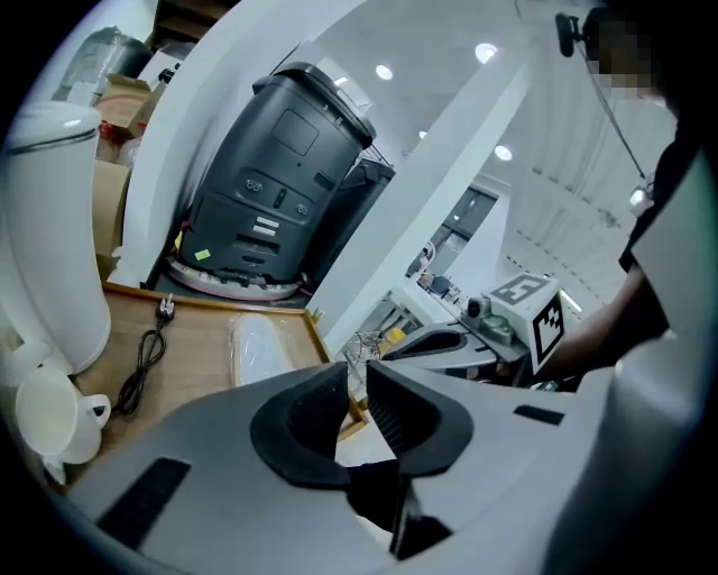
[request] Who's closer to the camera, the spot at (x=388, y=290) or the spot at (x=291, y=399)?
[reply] the spot at (x=291, y=399)
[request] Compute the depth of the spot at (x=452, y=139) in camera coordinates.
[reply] 53.8cm
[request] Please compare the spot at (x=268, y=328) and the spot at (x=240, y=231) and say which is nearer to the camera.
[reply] the spot at (x=268, y=328)
